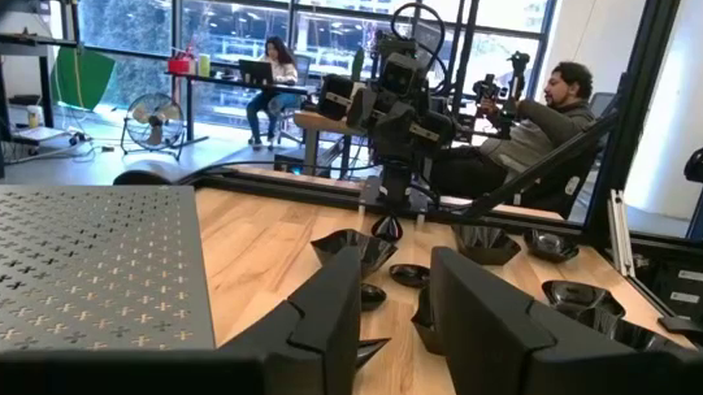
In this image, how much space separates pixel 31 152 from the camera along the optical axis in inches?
146.25

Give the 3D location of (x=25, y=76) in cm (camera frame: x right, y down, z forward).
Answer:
(-294.1, -109.6, 380.8)

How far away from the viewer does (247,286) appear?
1.581ft

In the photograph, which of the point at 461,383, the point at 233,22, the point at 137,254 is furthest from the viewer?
the point at 233,22

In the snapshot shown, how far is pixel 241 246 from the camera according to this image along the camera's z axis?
0.58 metres

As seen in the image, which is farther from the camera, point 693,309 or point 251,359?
point 693,309

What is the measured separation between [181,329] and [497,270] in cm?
49.8

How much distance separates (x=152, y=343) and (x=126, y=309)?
2.8cm

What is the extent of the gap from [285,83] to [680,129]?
11.711 ft

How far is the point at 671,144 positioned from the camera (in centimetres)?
348.3

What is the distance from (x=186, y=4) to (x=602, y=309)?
4800mm

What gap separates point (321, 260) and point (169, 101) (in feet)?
14.41

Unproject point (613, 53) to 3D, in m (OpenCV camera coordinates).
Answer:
(2.159, -1.182, 3.378)

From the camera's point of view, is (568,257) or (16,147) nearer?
(568,257)

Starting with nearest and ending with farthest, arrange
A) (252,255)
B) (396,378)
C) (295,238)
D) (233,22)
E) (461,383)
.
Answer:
(461,383) < (396,378) < (252,255) < (295,238) < (233,22)

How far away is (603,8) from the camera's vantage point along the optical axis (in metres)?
3.36

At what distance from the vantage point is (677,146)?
3.44 m

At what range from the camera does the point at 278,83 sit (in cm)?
423.6

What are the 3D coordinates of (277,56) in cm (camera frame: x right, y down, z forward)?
(-74.3, -141.7, 423.0)

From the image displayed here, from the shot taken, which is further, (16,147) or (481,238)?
(16,147)

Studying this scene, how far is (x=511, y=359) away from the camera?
6.3 centimetres

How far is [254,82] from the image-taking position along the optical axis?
13.958 ft

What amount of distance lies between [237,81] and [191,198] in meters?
4.24
